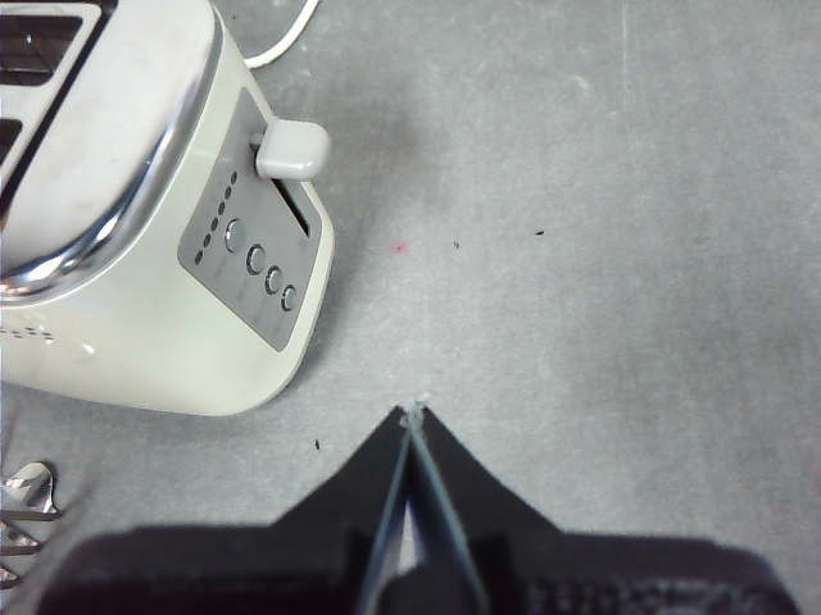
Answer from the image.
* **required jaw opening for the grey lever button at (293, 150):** 0.029 m
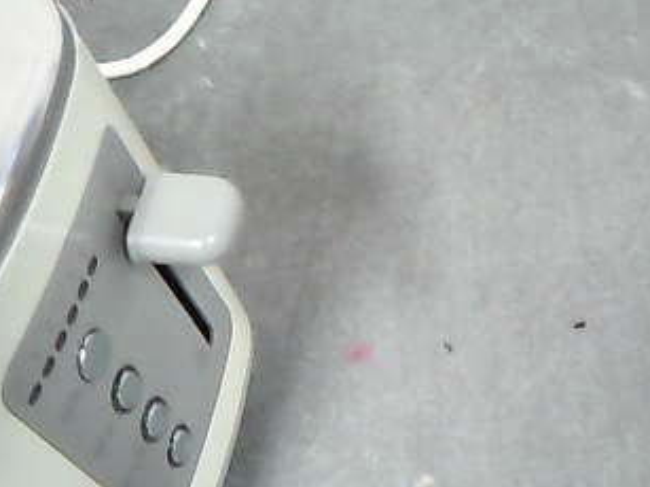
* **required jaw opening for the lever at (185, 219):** 0.029 m
